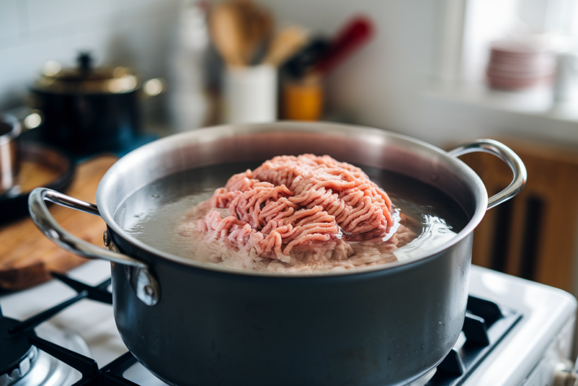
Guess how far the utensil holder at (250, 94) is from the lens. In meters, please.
Its depth is about 1.808 meters.
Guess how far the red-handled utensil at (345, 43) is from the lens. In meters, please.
Its depth is about 1.840 meters.
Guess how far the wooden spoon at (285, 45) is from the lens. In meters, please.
Its depth is about 1.804 meters.
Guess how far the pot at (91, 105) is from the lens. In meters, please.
Its depth is about 1.554 meters.
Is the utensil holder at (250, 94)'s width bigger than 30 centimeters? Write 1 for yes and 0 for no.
0
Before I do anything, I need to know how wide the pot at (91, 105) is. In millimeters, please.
My estimate is 183 millimeters.
